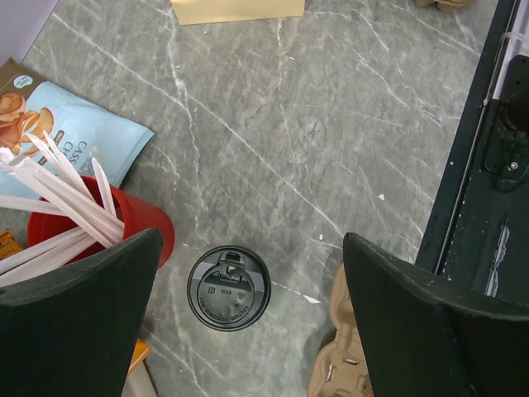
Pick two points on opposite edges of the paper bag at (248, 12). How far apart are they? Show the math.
Actual size ≈ 21.0 cm
Opposite edges: (175, 12), (303, 12)
Size in pixels = 303 − 175 = 128 px
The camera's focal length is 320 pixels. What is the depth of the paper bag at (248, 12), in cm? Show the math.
Distance = focal length × actual size ÷ size in pixels = 320 × 21.0 ÷ 128 = 52.5 cm
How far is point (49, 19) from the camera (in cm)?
56.0
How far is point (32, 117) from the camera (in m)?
0.48
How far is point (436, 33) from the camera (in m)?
0.52
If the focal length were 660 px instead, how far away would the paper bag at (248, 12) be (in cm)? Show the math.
Distance = focal length × actual size ÷ size in pixels = 660 × 21.0 ÷ 128 = 108.3 cm
